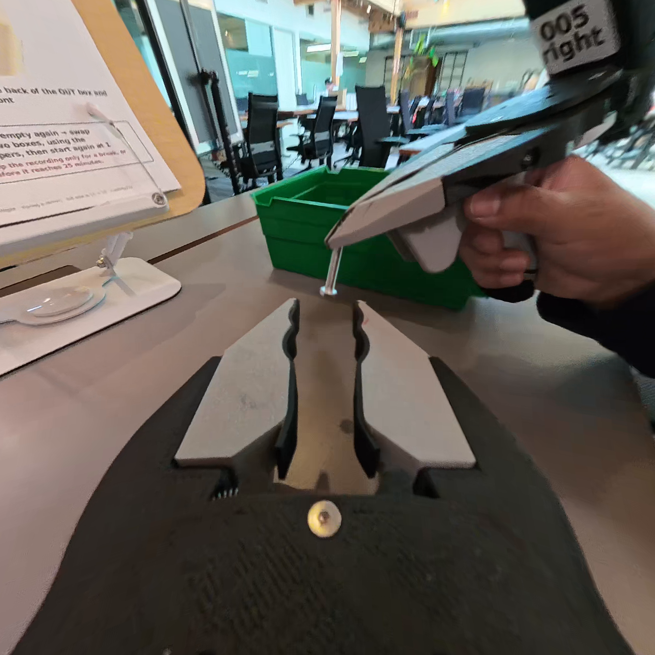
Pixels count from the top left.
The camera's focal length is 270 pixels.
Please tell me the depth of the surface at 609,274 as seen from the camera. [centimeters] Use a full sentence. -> Looking through the camera, the surface at 609,274 is about 17.1 centimeters away.
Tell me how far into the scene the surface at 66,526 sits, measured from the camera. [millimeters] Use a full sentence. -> The surface at 66,526 has a depth from the camera of 161 millimeters.
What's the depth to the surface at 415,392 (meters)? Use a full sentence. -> Measured from the camera, the surface at 415,392 is 0.080 meters away.
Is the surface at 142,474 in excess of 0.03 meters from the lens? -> Yep.
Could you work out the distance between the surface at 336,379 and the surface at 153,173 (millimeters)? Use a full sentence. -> Taking depth into account, the surface at 336,379 and the surface at 153,173 are 276 millimeters apart.
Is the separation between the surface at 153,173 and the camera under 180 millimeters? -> Nope.
